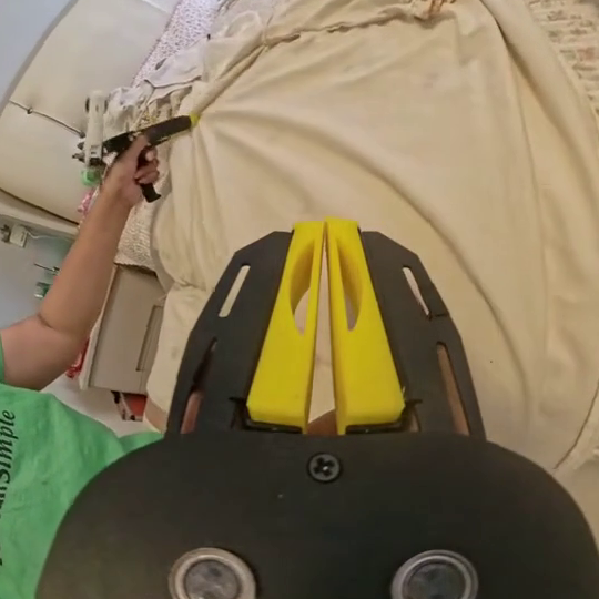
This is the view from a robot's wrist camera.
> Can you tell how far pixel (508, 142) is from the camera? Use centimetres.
16 cm, roughly.
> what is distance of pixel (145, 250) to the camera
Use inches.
28 in or so.
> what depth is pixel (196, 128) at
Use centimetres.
Approximately 52 cm.
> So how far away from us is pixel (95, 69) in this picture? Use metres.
0.93 m, roughly.
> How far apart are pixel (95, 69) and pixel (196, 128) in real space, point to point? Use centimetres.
It comes to 103 cm.
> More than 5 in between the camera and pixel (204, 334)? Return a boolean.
false
